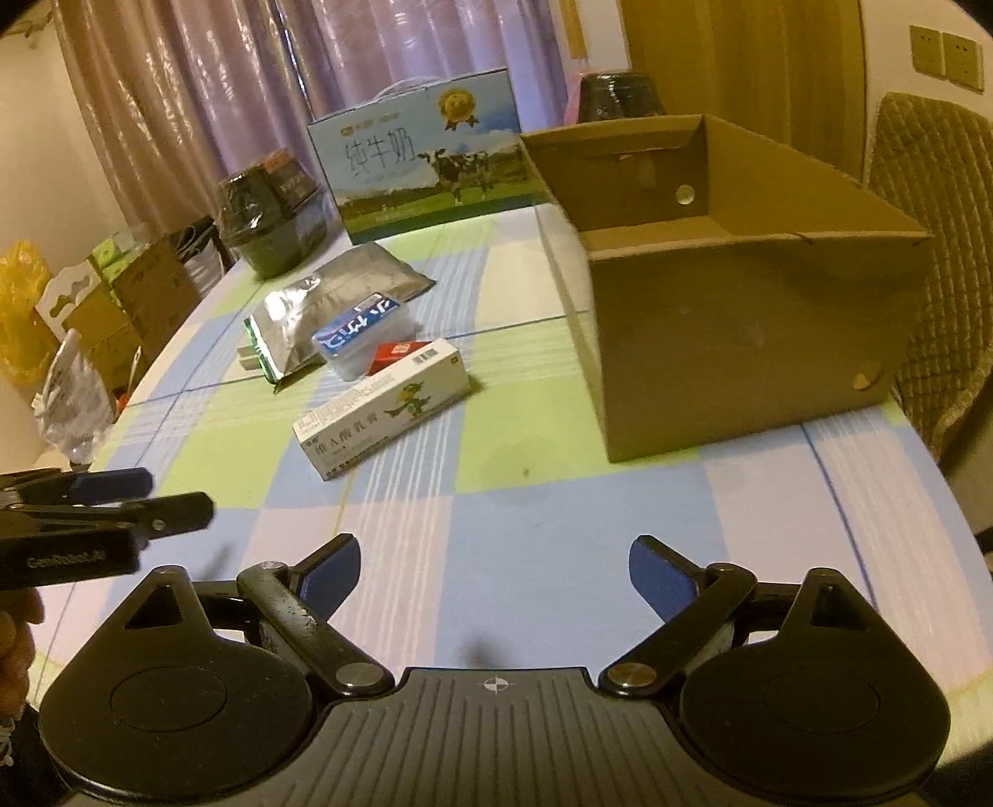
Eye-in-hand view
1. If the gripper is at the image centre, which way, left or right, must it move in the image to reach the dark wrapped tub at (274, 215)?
left
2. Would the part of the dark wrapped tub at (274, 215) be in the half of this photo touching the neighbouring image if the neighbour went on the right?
no
